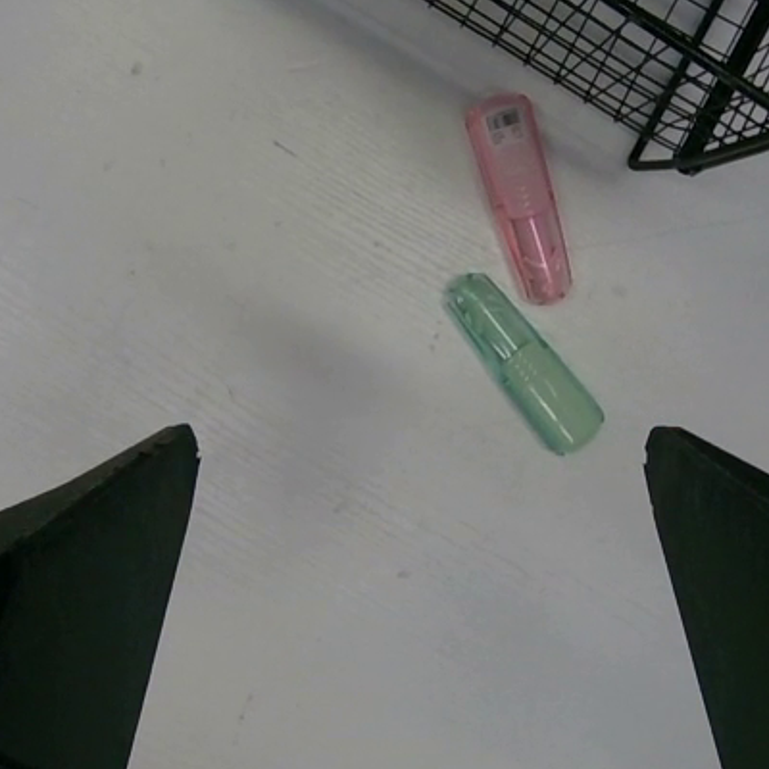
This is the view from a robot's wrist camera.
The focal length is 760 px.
[request] The pink cap located at <520, 200> — how wide is it in reality (cm)? Answer in JSON.
[reply] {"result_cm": 2.5}
[request] depth from camera for the green cap located at <525, 366>
Give it in cm. Answer in JSON.
[reply] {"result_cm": 30.6}
[request] How long is the pink cap located at <520, 200> from one end to the other (cm)? Answer in JSON.
[reply] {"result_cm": 8.4}
[request] What distance is the pink cap located at <520, 200> from the camera at (cm)? Answer in JSON.
[reply] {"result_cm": 30.1}
